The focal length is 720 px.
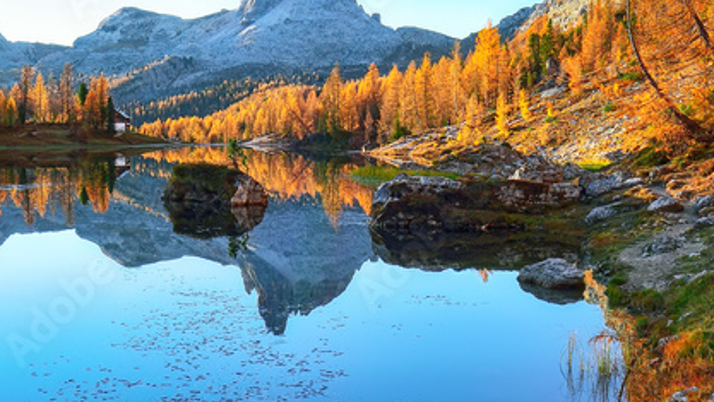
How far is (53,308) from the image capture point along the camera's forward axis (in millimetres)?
24780

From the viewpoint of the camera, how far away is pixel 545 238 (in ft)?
137

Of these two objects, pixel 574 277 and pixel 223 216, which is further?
pixel 223 216

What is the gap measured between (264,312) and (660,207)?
82.2ft

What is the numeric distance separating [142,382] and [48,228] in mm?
29774

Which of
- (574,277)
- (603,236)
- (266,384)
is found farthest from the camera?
(603,236)

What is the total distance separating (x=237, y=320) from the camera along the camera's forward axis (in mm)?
24545

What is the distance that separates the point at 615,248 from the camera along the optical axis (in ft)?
116

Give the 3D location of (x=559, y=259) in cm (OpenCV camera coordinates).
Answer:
(892, 259, 3447)

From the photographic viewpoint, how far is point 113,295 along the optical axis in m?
27.3

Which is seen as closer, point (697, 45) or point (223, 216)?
point (697, 45)

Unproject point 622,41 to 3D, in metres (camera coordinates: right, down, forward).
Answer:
(25.63, -15.95, 74.79)

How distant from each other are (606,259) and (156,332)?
20.9m

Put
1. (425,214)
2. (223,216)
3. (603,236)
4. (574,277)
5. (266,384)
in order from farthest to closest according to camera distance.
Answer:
(223,216), (425,214), (603,236), (574,277), (266,384)

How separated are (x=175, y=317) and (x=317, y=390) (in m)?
8.18

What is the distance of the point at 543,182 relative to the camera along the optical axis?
5031 centimetres

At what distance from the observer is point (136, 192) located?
230 ft

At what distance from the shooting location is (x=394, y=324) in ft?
83.1

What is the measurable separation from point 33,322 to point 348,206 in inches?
1532

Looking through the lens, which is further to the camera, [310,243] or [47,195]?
[47,195]

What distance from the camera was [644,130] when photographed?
4941cm

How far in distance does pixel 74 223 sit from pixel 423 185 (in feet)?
76.8

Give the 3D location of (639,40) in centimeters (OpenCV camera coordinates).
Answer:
(1556, -919, 4274)
